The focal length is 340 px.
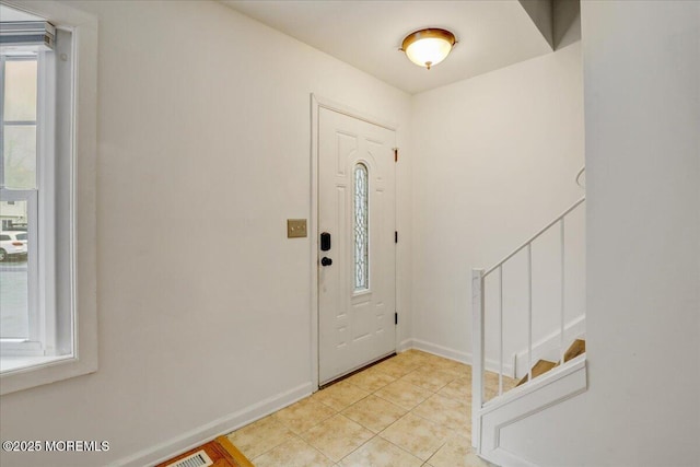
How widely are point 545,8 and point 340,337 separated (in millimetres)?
2802

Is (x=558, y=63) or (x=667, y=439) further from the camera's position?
(x=558, y=63)

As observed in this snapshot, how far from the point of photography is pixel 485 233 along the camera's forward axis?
2875 millimetres

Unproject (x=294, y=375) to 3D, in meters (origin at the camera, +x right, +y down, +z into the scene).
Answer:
(-0.39, 1.00, 2.35)

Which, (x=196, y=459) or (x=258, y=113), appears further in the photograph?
(x=258, y=113)

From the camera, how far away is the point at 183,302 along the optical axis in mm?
1825

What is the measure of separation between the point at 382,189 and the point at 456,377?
1.69 m

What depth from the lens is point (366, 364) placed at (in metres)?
2.91

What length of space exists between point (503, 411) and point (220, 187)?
1.95 metres

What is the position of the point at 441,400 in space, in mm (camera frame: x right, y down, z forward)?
(639, 1171, 2352)

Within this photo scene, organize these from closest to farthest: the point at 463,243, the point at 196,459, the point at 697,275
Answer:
the point at 697,275 → the point at 196,459 → the point at 463,243

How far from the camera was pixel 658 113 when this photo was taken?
1.33 m

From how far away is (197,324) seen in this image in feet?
6.16

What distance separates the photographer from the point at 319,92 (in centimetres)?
250

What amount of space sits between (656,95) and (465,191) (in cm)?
168

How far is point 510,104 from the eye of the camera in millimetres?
2723

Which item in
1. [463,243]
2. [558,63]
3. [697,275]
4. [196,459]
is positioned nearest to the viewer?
[697,275]

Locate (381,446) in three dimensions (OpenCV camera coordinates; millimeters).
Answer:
(174, 1192, 1877)

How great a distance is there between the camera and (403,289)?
3.28 metres

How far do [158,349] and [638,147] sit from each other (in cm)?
239

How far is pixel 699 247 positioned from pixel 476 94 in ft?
6.84

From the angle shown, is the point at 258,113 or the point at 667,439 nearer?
the point at 667,439

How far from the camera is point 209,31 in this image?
1.93m
